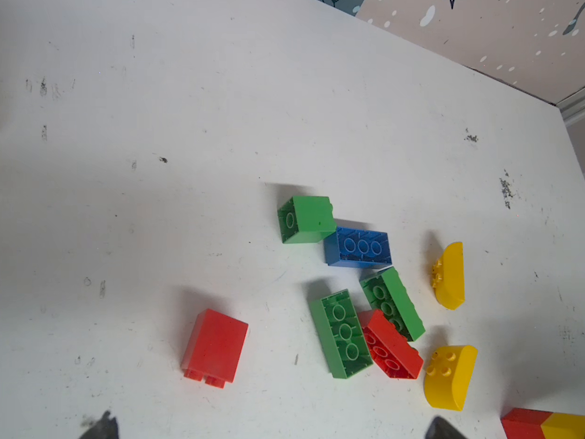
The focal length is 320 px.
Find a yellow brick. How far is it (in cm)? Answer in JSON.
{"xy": [451, 366], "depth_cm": 30.2}
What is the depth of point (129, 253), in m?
0.23
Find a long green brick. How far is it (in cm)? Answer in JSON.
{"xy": [382, 287], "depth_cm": 29.5}
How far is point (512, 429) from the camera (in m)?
0.34
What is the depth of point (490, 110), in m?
0.53
